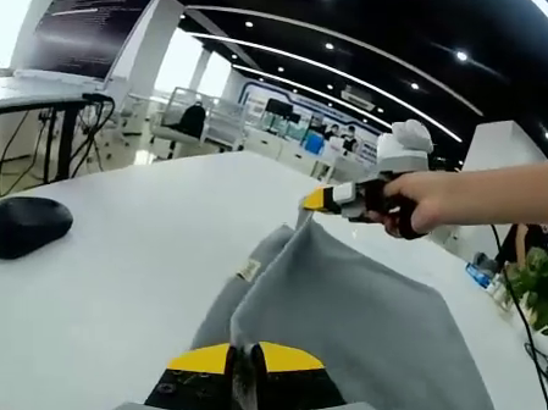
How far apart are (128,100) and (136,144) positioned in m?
0.682

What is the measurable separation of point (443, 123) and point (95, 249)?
617.7cm

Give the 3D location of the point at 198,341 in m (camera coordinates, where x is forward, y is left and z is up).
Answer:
(0.155, 0.051, -0.093)

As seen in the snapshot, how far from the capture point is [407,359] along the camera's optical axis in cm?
21.6

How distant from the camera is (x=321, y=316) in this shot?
230 millimetres

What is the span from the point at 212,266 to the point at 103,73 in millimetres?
371

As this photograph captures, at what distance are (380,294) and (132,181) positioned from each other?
40.4 cm

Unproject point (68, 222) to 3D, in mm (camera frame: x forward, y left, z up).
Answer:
(187, 192, -12)

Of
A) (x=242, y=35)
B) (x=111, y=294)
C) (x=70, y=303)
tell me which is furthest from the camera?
(x=242, y=35)

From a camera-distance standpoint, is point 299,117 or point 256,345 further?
point 299,117

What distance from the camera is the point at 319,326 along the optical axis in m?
0.216

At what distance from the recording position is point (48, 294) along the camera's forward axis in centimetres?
12.1

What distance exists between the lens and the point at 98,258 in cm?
18.2

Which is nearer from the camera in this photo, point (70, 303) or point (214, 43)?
point (70, 303)

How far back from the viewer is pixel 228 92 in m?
5.757

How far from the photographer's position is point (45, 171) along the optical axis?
1160 mm

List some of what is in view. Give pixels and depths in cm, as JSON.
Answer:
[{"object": "counter", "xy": [106, 284], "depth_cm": 16.1}, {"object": "towel", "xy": [363, 321], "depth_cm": 25.3}]

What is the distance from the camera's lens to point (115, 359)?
0.366 feet
